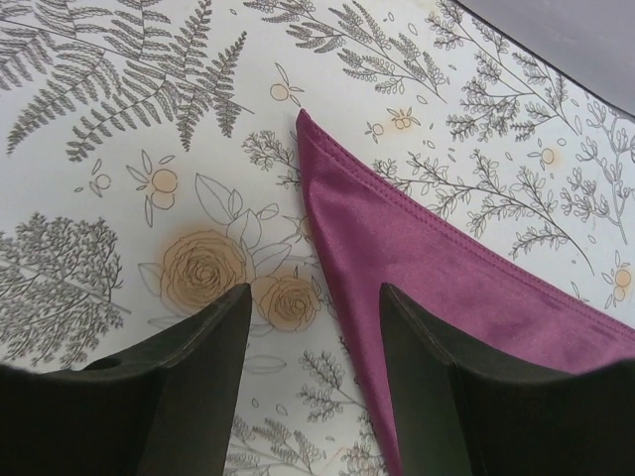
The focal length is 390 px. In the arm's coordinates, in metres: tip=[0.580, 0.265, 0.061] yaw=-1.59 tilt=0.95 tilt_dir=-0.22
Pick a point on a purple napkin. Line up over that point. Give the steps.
Purple napkin: pixel (375, 237)
Going straight down, the gripper lands at: (294, 286)
Gap right in the image ≈ 0.041 m
Gap up in the image ≈ 0.024 m
Image right, in the arm's axes = (cos(yaw), sin(yaw)) = (cos(-1.59), sin(-1.59)) = (-0.019, -1.000)
Image up, in the arm's axes = (-sin(yaw), cos(yaw)) = (1.000, -0.019)
Move = gap right × image right + gap up × image up = 0.041 × (-0.019, -1.000) + 0.024 × (1.000, -0.019) = (0.023, -0.041) m
Target = tip + move = (0.580, 0.265) + (0.023, -0.041) = (0.603, 0.224) m
Distance to move = √(0.023² + (-0.041)²) = 0.047 m
Lined up before the move (within 0.02 m)? 0.047 ≥ 0.02, so no
